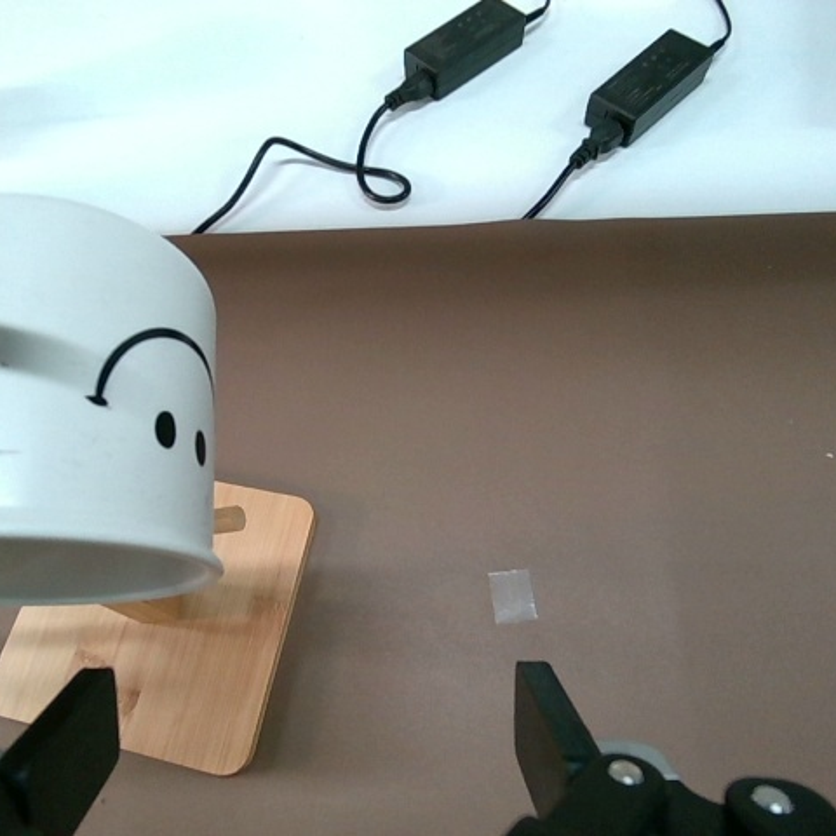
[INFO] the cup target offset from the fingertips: Left 0.058 m, up 0.062 m, back 0.022 m
